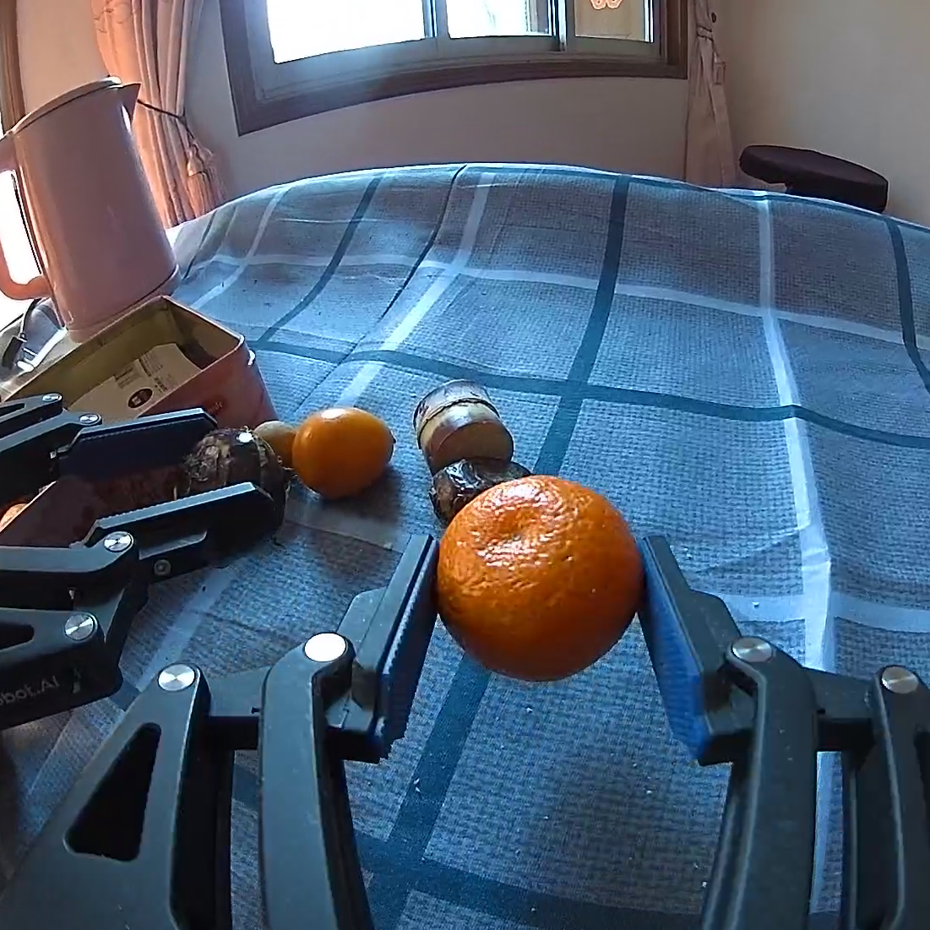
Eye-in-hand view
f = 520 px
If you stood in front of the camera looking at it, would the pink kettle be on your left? no
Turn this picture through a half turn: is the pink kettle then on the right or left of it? right
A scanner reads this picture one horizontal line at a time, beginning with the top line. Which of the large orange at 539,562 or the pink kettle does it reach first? the pink kettle
